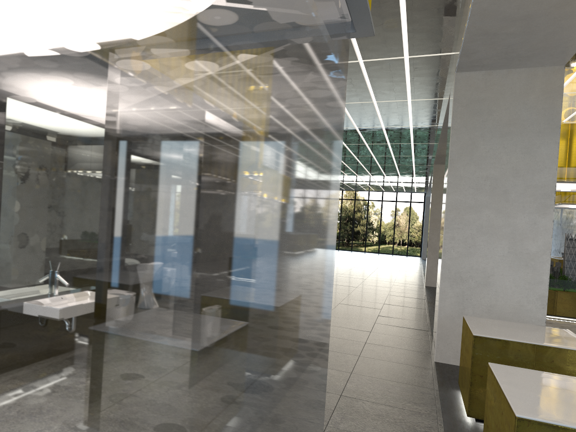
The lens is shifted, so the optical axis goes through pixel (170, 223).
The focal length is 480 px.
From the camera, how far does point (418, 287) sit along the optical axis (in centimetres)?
2035

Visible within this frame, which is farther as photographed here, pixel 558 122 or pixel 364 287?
pixel 364 287

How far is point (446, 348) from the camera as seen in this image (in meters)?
8.85

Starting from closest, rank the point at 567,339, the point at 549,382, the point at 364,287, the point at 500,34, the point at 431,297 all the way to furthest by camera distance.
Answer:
1. the point at 549,382
2. the point at 567,339
3. the point at 500,34
4. the point at 431,297
5. the point at 364,287

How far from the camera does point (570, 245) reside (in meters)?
16.6

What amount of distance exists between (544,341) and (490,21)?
4.31 m

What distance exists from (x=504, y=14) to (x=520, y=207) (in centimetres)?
360

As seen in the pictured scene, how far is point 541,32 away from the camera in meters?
6.89

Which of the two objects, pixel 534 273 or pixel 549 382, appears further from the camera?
pixel 534 273

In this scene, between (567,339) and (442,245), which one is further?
(442,245)

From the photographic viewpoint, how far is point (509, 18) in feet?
21.4

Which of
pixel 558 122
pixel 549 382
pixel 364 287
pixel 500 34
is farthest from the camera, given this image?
pixel 364 287

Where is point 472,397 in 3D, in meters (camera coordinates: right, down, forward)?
(3.79, 2.20, 6.06)

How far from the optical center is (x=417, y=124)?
15810 mm

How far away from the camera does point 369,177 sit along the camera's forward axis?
3342cm

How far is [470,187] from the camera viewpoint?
8.71 metres

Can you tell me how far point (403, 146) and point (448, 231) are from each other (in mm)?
12654

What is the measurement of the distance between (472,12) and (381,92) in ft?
20.1

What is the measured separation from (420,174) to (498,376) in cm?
2844

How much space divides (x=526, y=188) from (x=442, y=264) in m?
1.88

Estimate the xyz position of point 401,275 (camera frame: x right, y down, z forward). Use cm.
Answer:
(1215, 275, 2539)

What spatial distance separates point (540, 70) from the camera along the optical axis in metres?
8.27

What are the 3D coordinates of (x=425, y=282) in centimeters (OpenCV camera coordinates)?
(1121, 262, 2118)
